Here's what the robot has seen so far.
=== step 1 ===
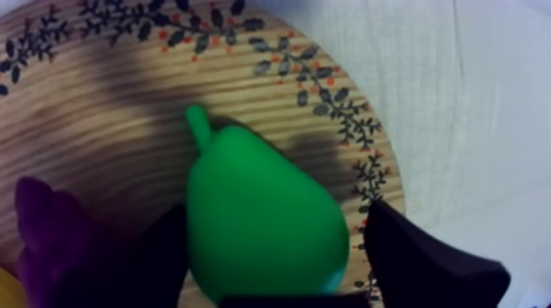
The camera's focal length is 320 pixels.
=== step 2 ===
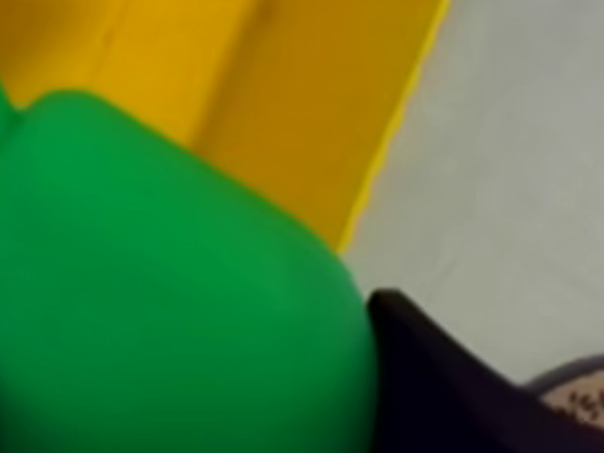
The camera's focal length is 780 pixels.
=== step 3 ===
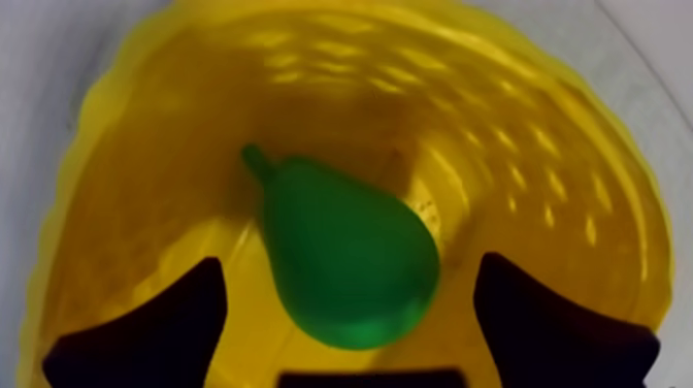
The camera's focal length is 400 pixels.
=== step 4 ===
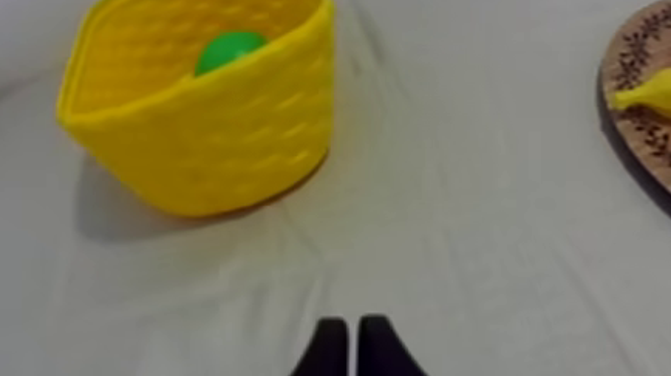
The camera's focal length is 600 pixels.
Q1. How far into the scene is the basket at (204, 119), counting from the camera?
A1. 35.6 cm.

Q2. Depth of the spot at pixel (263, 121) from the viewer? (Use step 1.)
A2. 15.2 cm.

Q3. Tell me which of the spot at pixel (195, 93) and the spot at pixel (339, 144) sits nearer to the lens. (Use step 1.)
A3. The spot at pixel (195, 93).

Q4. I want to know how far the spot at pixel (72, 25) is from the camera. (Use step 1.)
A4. 11.1 cm.

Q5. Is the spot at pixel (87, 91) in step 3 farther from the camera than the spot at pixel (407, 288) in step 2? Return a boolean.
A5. False

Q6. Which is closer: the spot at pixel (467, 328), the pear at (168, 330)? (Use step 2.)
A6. The pear at (168, 330).

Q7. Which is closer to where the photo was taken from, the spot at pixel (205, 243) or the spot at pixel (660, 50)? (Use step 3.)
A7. The spot at pixel (205, 243).

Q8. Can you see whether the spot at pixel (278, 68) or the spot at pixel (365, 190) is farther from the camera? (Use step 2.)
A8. The spot at pixel (278, 68).

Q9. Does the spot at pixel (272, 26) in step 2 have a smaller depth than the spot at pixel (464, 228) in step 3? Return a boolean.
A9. False

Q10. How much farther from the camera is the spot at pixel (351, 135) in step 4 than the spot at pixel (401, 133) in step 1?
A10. 26.9 cm.

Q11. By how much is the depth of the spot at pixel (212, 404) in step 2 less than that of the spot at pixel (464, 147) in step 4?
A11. 32.0 cm.

